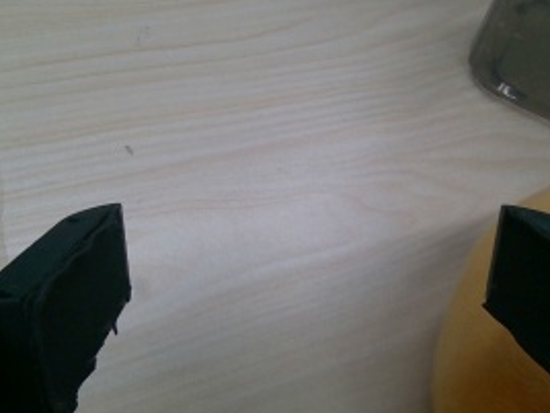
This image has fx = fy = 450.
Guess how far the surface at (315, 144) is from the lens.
21.8 centimetres
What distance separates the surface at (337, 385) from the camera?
16.2 centimetres
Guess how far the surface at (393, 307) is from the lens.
17.9 centimetres
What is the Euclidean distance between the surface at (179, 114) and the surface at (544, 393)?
18.4 centimetres
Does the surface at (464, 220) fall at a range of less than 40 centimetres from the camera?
yes
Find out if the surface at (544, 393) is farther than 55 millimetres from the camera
yes
